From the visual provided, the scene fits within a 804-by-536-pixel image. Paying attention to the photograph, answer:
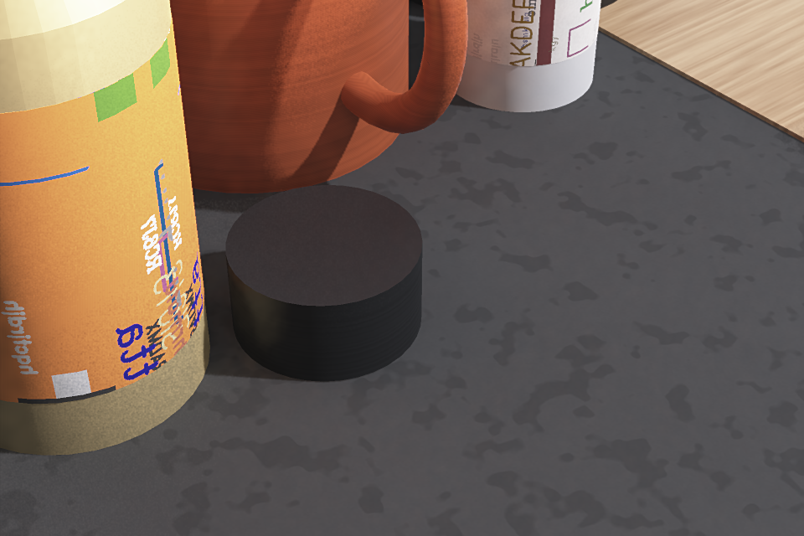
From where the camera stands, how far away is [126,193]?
25.7 centimetres

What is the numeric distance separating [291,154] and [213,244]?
0.03 metres

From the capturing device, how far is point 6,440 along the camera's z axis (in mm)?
287

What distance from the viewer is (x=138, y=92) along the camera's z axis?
9.80 inches

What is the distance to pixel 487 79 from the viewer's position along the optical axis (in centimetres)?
38.6

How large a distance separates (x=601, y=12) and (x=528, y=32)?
0.07 m

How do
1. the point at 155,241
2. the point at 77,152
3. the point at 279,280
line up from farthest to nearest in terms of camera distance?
the point at 279,280, the point at 155,241, the point at 77,152

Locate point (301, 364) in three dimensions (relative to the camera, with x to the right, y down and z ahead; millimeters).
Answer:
(-22, 21, 302)

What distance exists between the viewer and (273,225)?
312 mm

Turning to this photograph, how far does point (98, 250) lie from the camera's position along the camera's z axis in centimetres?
25.9

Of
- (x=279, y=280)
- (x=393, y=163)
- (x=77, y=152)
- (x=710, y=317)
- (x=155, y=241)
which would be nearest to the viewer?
(x=77, y=152)

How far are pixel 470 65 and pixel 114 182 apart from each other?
0.515 ft

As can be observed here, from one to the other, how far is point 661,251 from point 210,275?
4.34 inches

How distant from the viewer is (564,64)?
38.4 cm

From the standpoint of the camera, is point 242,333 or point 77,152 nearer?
point 77,152

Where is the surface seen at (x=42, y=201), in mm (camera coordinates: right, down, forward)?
(-64, -12, 248)

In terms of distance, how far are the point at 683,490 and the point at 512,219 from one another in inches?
3.77

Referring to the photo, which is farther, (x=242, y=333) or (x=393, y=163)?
(x=393, y=163)

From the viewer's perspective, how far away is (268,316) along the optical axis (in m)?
0.30

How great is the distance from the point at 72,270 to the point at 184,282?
0.03 m

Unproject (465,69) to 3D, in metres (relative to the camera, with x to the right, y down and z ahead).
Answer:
(0.018, -0.056, 0.389)

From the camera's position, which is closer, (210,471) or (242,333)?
(210,471)

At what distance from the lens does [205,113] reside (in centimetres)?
34.5
